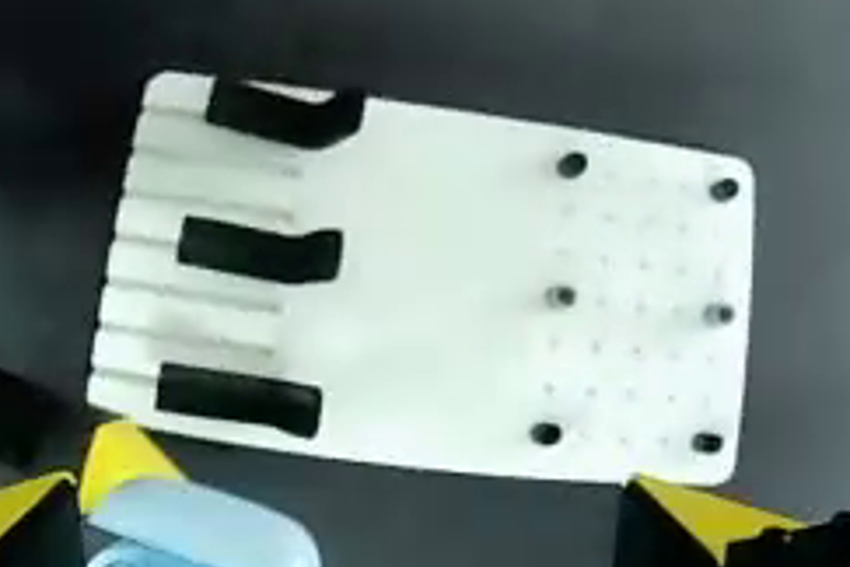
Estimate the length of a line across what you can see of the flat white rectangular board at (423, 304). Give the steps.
Real size ≈ 16.1 cm
Edge pixels: (402, 468), (448, 111)
Apparent size = √((448 − 402)² + (468 − 111)²) = 360 px
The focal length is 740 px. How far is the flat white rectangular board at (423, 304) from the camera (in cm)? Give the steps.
Depth = focal length × real size / apparent size = 740 × 16.1 / 360 = 33.1 cm
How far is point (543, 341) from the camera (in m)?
0.32
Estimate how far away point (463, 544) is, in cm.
30.5
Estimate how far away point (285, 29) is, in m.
0.35
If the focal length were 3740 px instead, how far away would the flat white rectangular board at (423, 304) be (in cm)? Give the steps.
Depth = focal length × real size / apparent size = 3740 × 16.1 / 360 = 167.3 cm
